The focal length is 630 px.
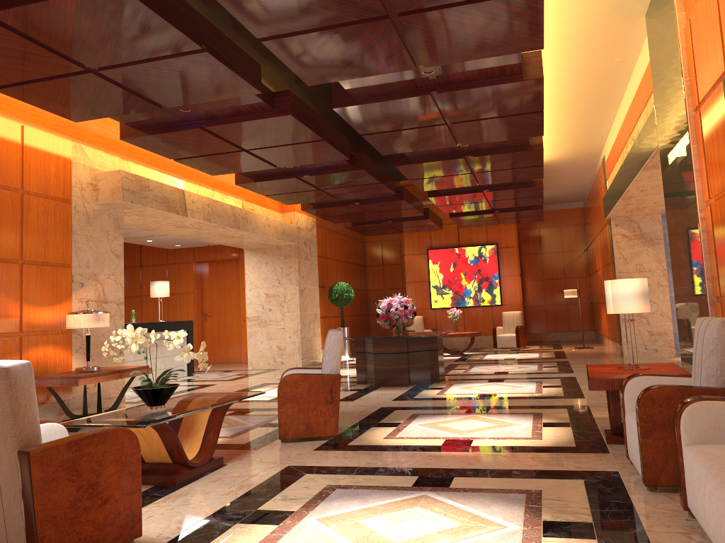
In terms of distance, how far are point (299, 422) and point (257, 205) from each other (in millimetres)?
8166

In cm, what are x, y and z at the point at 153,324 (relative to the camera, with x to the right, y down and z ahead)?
(-395, 148, 1184)

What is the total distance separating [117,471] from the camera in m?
3.06

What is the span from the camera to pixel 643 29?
719cm

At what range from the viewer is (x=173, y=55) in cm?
519

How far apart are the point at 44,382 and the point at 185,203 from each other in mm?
3844

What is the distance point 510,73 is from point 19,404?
5119mm

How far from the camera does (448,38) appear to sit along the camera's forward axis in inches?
200

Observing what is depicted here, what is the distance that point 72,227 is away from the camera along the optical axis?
25.8 ft

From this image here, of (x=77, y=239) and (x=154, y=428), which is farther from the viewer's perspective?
(x=77, y=239)

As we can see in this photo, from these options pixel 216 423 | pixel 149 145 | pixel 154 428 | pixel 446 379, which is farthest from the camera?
pixel 446 379

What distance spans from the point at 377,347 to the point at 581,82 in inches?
189

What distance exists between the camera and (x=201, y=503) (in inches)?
150

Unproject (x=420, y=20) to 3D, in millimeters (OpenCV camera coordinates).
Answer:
(442, -1711, 4752)

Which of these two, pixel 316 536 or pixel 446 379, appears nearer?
pixel 316 536

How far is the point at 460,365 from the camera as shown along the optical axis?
1235 centimetres

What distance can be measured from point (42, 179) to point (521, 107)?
18.3 ft

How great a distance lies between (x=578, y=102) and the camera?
381 inches

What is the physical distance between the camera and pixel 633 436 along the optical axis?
380cm

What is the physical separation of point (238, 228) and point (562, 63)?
6221 mm

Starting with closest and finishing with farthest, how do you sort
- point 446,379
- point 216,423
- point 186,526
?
point 186,526
point 216,423
point 446,379

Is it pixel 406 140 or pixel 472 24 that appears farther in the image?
pixel 406 140

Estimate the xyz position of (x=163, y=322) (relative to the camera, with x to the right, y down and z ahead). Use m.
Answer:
(-3.86, 1.48, 12.15)
